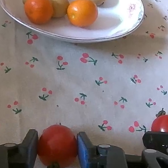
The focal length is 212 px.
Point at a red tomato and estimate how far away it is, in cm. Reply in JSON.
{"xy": [57, 149], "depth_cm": 13.9}
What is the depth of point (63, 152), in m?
0.139
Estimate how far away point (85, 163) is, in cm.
10.9
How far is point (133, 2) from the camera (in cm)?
25.5
